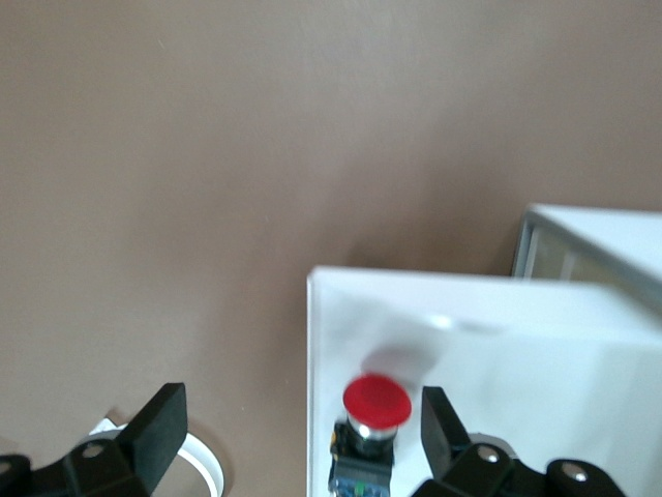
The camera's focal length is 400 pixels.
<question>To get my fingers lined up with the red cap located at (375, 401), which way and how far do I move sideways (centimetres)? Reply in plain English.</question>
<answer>The side-to-side move that centers the gripper on the red cap located at (375, 401) is 3.5 centimetres to the right.</answer>
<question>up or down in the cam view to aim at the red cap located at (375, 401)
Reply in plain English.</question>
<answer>In the wrist camera frame, the gripper points at the red cap located at (375, 401) by going down.</answer>
